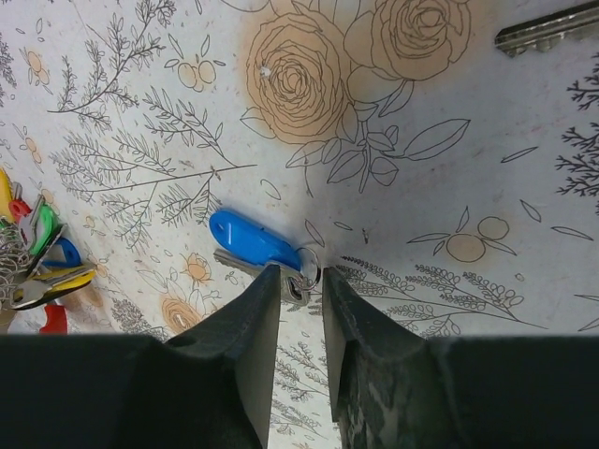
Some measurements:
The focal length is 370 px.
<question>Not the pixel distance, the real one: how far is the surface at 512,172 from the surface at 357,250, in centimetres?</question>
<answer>5.8</answer>
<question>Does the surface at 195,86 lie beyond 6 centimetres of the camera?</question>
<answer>Yes.</answer>
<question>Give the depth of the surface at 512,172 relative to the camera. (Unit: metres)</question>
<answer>0.100</answer>
